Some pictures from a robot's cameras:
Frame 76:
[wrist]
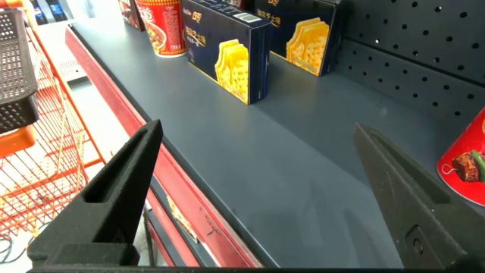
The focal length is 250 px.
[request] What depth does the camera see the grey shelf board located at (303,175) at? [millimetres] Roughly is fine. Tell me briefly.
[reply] About 281 mm from the camera.
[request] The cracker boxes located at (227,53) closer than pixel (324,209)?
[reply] no
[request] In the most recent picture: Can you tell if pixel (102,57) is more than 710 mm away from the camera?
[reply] no
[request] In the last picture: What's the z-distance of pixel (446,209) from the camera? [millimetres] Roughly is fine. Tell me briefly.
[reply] Pixel (446,209) sits about 74 mm away.
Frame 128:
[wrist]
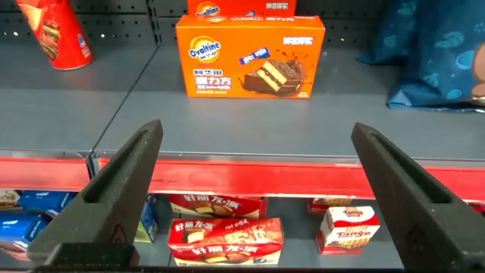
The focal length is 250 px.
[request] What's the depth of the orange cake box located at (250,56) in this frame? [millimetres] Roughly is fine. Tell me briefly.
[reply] 333 mm, roughly.
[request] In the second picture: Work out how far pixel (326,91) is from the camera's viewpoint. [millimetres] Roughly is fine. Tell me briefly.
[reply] Close to 389 mm.
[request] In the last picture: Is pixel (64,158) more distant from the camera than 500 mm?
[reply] no
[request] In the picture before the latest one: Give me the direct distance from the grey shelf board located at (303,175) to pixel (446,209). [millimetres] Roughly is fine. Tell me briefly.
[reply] approx 209 mm
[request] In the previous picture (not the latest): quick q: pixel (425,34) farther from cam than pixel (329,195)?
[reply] yes
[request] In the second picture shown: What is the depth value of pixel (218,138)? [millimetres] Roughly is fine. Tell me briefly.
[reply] Around 305 mm.
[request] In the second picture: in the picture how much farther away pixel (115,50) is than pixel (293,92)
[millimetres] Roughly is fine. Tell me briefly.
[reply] It's 101 mm deeper.
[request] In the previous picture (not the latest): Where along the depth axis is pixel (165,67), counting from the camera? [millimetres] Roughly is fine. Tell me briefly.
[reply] Approximately 438 mm.
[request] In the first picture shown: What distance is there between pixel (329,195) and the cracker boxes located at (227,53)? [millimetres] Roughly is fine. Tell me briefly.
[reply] My estimate is 225 mm.
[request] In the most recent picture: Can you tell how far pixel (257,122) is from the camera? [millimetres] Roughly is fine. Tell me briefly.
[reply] Somewhere near 330 mm.
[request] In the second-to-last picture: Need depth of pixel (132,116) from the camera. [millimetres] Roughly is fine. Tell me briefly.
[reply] Maybe 350 mm.
